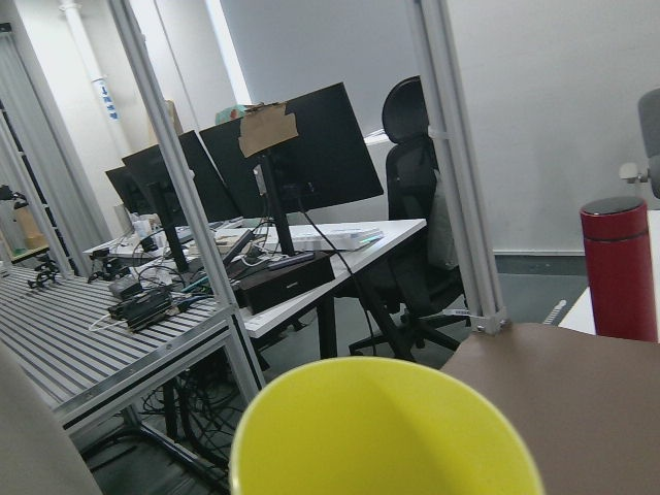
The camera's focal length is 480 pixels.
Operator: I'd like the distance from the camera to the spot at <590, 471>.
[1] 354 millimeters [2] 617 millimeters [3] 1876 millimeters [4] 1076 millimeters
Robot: [1] 354 millimeters
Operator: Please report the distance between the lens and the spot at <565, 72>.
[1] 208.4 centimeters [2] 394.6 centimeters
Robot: [1] 208.4 centimeters
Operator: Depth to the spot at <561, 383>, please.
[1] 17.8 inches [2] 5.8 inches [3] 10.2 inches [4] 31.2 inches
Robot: [1] 17.8 inches
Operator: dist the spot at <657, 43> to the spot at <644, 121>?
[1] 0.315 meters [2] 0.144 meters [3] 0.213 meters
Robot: [1] 0.315 meters
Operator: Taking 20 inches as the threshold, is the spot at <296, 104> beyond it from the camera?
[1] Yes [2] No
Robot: [1] Yes
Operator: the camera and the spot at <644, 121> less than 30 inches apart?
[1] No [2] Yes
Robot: [1] No
